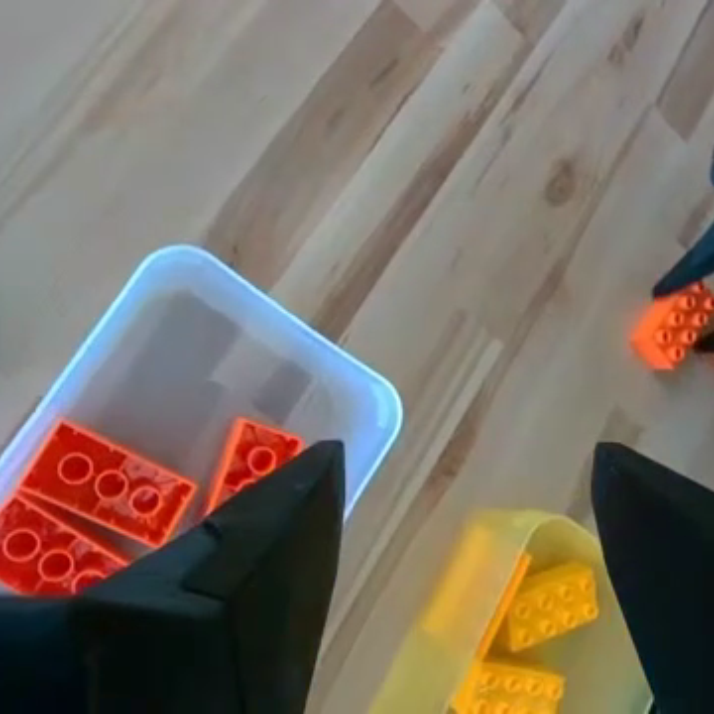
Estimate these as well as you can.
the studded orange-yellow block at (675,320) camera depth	17.2 inches
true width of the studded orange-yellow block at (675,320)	1.6 inches
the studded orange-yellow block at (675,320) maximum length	2.6 inches
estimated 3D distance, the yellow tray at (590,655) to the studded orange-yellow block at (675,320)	9.2 inches
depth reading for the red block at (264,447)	12.0 inches
